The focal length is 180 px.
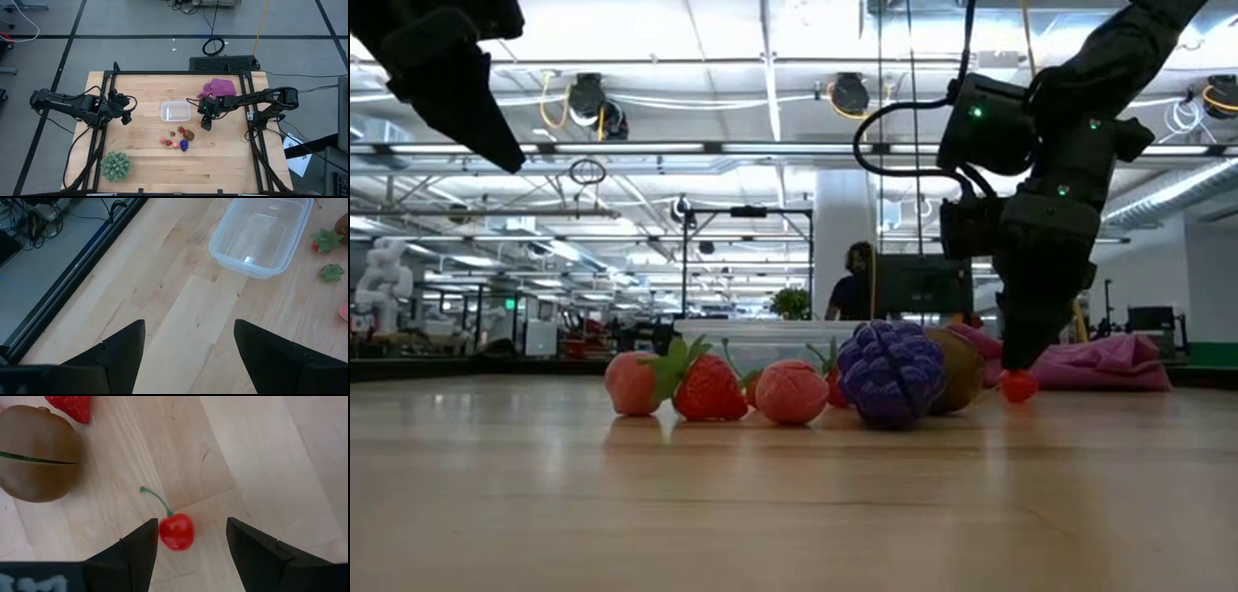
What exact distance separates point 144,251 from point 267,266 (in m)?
0.24

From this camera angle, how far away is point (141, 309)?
1.074 feet

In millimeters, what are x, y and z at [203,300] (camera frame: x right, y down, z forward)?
(50, 8, 310)

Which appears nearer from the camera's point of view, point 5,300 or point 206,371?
point 206,371

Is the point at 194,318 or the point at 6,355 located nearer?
the point at 194,318

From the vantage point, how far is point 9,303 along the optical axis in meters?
1.57

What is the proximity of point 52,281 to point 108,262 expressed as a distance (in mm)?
1498

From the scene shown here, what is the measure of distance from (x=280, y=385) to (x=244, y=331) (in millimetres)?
30

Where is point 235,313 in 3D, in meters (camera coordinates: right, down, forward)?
(0.098, 0.028, 0.289)

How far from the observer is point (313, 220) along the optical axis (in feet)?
1.08

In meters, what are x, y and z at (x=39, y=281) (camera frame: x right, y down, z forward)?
(-1.215, -0.132, 1.606)

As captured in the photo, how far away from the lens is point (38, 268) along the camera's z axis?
168.2cm

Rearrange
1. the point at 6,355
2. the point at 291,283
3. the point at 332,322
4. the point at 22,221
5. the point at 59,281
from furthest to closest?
the point at 22,221
the point at 59,281
the point at 6,355
the point at 291,283
the point at 332,322

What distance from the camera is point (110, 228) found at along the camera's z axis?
409mm

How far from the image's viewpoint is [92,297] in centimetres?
36.1

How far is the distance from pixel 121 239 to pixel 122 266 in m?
0.08

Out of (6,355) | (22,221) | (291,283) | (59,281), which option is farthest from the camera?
(22,221)

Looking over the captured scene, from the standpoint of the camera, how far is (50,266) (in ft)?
5.43

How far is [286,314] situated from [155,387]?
8.98 inches

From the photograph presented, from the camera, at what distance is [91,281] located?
0.38 metres

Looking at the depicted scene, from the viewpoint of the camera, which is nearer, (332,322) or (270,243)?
(332,322)

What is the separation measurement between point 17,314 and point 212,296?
72.42 inches

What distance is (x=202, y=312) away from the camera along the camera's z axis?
30.1 centimetres
